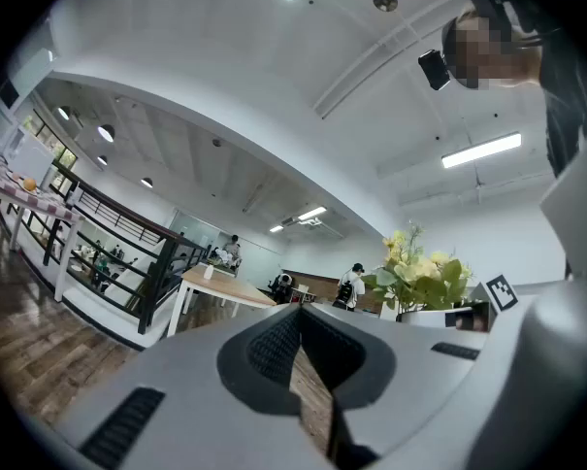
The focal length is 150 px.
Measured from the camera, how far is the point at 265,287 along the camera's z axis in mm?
6400

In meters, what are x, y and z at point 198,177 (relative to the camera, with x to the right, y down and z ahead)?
(-3.715, -2.249, 4.921)

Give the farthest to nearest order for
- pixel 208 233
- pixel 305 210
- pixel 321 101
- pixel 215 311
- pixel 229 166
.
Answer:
pixel 208 233 → pixel 305 210 → pixel 229 166 → pixel 215 311 → pixel 321 101

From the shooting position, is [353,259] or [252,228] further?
[252,228]

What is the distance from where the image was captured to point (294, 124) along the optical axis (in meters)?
1.709

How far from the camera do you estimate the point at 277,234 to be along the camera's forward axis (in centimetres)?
715.2

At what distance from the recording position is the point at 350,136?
2.128 metres

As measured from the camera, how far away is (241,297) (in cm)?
109.8

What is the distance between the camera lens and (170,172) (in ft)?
15.788

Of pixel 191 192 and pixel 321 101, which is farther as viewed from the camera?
pixel 191 192

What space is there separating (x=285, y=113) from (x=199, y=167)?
4.157 m

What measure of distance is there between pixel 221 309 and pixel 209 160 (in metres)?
4.147

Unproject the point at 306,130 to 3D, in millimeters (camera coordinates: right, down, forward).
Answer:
(175, -1468, 1794)

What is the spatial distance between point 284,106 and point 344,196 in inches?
61.35

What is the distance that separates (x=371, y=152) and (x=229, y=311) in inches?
162.09

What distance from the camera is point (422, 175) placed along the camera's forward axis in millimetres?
2119

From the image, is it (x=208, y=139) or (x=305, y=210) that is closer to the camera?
(x=208, y=139)

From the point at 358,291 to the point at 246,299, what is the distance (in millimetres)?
2592

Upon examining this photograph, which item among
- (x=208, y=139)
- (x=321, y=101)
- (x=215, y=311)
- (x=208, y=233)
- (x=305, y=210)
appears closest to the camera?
(x=321, y=101)

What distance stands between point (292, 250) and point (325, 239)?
203.0cm

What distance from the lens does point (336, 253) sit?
4.630m

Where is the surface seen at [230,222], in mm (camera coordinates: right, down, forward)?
(-2875, -550, 6365)

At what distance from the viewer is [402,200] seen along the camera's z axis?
2.818m
